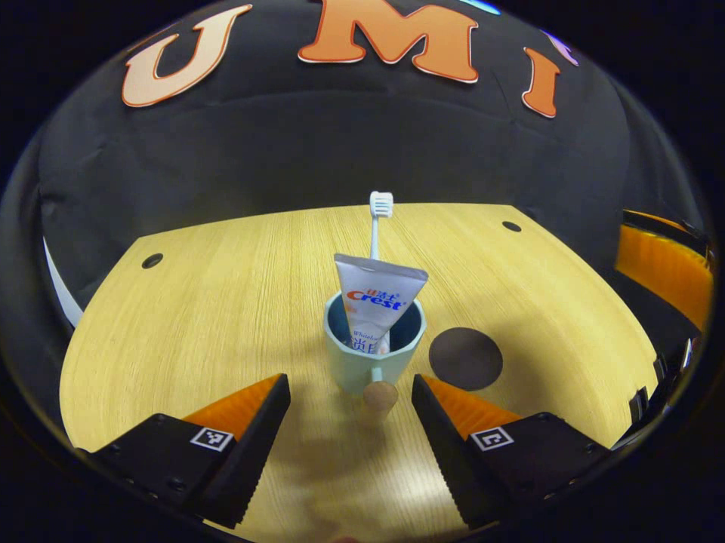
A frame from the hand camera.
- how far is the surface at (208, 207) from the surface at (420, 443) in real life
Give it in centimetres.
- 62.0 cm.
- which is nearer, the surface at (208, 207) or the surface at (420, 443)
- The surface at (420, 443).
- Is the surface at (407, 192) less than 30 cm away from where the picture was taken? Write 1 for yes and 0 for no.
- 0
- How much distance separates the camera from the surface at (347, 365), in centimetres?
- 16.6 cm.
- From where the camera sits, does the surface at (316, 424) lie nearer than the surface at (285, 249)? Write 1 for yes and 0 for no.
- 1
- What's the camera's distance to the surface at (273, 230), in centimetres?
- 47.5 cm.
